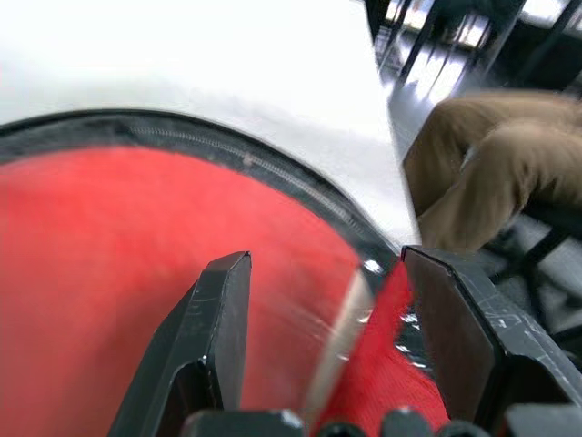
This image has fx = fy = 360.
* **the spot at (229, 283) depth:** 8 cm
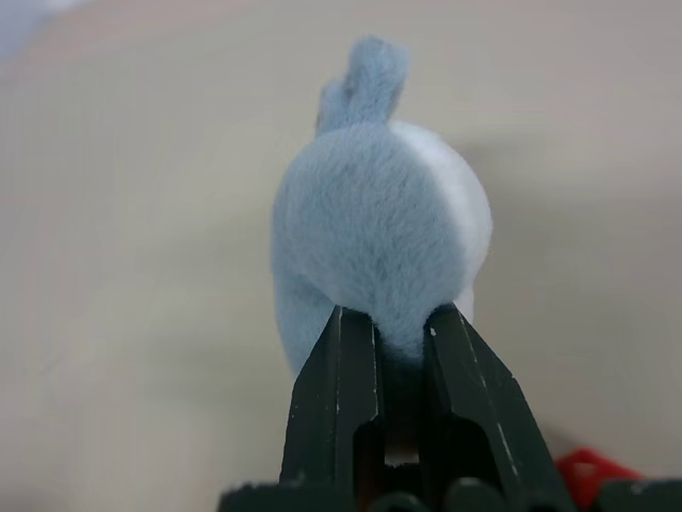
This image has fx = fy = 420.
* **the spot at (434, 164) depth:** 8 cm
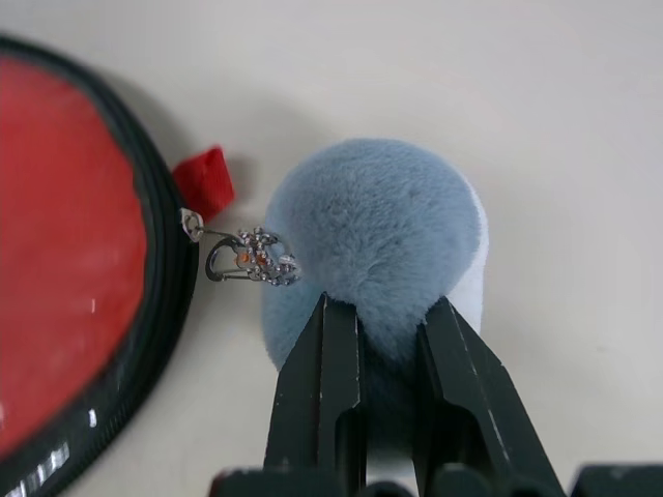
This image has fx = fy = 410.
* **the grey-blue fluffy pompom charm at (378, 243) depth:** 8 cm
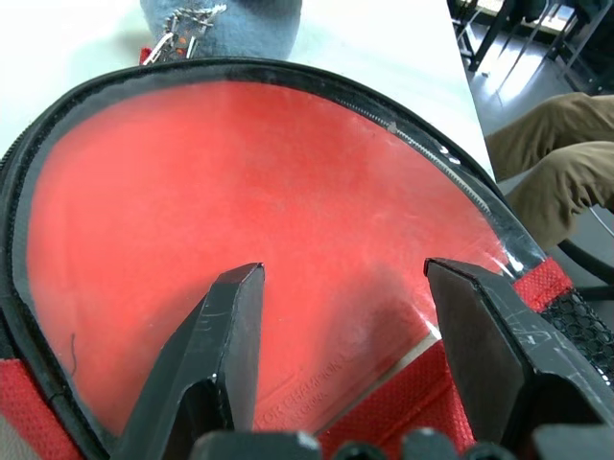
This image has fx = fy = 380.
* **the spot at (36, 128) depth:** 11 cm
